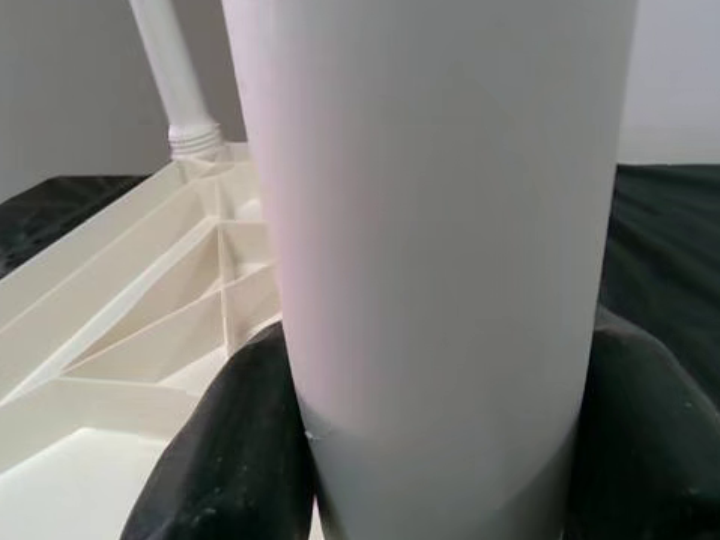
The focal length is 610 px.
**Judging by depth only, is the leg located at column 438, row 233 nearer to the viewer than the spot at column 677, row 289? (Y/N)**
Y

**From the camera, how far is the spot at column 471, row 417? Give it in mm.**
61 mm

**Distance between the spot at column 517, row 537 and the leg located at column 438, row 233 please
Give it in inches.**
1.5 in

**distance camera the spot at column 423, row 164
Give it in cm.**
5.4 cm

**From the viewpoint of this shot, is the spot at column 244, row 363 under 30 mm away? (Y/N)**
N

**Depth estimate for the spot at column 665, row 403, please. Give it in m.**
0.060 m

